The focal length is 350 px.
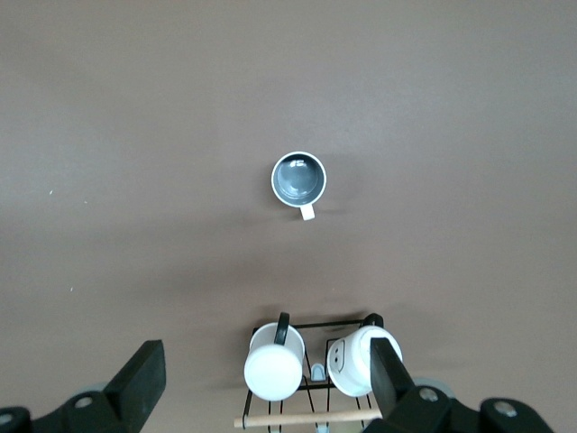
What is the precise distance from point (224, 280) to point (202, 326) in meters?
0.102

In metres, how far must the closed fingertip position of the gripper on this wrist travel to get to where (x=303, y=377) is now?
0.551

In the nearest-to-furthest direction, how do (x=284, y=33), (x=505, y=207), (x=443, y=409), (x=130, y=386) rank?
1. (x=443, y=409)
2. (x=130, y=386)
3. (x=284, y=33)
4. (x=505, y=207)

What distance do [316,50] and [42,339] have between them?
740 millimetres

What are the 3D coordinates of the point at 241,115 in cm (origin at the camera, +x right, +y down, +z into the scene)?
(-8.5, -17.4, 59.6)

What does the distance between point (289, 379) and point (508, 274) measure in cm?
43.9

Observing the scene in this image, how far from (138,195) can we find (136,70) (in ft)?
0.695

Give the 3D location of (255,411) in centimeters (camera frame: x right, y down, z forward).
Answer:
(-6.7, 36.9, 65.9)

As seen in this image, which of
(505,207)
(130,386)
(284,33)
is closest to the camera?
(130,386)

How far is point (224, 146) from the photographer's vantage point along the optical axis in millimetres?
605

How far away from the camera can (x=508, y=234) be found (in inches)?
24.42

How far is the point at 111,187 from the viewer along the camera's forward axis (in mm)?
621

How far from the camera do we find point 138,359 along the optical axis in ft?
0.428

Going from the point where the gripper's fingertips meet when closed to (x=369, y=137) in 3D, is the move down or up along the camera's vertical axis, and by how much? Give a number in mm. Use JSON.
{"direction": "up", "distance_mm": 198}

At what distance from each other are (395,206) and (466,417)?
0.538 metres

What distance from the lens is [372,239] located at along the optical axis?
2.057 ft

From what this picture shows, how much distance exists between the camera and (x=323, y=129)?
59.8 centimetres

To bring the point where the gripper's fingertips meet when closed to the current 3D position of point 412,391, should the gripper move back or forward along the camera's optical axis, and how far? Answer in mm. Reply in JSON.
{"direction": "back", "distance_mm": 55}

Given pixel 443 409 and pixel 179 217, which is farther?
pixel 179 217

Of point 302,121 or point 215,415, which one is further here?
point 215,415

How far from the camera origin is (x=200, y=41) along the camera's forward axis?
576 millimetres

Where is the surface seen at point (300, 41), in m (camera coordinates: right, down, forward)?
(0.016, -0.291, 0.574)

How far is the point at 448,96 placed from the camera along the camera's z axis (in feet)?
1.914

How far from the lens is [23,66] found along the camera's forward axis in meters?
0.588

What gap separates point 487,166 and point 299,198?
33.1 centimetres

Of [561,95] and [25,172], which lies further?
[25,172]

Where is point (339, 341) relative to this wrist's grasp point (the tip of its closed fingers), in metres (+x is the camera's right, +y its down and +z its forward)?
(0.093, 0.149, 0.424)
